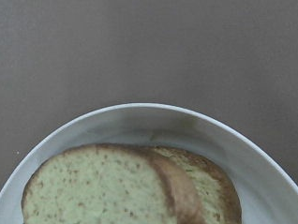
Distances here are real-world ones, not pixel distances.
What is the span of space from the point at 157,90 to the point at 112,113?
1.28 inches

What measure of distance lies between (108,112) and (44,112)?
69mm

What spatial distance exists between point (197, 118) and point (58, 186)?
0.240ft

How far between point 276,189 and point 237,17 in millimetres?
97

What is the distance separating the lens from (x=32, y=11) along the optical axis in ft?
1.010

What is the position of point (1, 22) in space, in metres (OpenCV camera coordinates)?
(-0.110, -0.066, 0.320)

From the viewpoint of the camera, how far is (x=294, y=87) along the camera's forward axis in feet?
0.726

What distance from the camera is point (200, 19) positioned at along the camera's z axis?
0.250 meters

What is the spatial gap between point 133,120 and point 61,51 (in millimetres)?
86

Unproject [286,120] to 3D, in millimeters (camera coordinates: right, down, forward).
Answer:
(70, 4, 221)

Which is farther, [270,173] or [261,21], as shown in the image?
[261,21]

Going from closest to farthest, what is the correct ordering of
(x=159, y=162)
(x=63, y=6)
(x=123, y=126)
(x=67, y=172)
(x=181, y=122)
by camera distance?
(x=159, y=162) → (x=67, y=172) → (x=181, y=122) → (x=123, y=126) → (x=63, y=6)

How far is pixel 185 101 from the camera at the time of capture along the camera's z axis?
0.808 ft

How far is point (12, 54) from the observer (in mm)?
310

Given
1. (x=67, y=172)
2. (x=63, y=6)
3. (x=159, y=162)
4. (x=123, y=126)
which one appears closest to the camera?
(x=159, y=162)

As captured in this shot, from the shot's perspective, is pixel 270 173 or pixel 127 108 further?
pixel 127 108

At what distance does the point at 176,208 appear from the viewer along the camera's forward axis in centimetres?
15.4

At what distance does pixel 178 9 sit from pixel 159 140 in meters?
0.080

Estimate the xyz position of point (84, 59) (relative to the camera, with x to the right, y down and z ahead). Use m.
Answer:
(-0.042, -0.034, 0.282)

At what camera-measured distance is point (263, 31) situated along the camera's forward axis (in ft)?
0.762

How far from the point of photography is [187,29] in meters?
0.252

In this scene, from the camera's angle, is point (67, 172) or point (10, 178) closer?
point (67, 172)

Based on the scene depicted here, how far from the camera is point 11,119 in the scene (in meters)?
0.302
